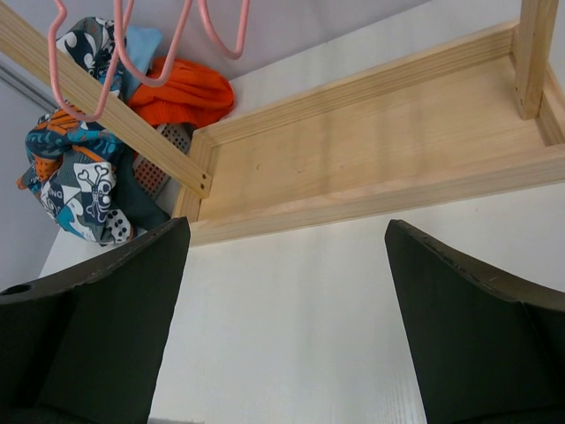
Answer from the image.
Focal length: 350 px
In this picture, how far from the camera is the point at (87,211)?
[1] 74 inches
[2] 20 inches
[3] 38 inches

2

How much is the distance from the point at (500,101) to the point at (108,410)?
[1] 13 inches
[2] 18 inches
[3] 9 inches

2

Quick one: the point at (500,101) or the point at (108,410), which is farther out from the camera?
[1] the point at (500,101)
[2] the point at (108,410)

1

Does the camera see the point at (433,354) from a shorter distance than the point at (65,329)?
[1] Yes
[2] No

2

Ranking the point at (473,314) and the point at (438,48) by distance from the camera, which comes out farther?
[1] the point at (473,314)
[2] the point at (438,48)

2

